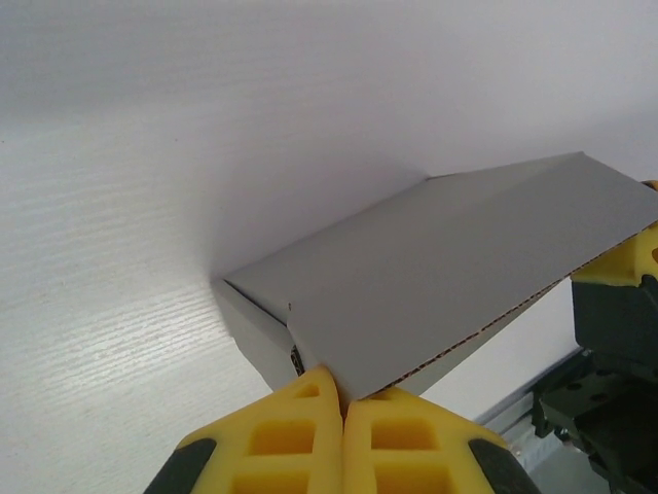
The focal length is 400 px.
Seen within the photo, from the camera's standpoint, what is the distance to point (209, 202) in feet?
0.621

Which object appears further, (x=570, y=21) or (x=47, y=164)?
(x=570, y=21)

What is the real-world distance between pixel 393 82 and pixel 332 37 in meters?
0.045

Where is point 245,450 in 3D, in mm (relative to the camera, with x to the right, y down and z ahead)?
(-13, 32, 63)

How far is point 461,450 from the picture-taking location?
6.0 cm

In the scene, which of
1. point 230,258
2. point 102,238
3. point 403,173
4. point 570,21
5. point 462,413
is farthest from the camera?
point 462,413

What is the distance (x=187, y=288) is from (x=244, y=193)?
0.175 feet

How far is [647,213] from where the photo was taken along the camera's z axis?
4.58 inches

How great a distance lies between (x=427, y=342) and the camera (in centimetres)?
8.9

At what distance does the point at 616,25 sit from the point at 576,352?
313mm

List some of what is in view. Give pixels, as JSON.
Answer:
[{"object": "box", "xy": [442, 258]}]

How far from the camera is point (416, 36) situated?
0.229 metres

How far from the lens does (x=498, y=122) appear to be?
0.281 meters

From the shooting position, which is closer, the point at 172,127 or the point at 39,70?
the point at 39,70

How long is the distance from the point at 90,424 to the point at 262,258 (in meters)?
0.110

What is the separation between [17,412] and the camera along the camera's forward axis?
0.168m

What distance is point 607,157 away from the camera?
0.368 m

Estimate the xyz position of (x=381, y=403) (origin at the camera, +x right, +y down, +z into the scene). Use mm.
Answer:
(10, 29, 75)
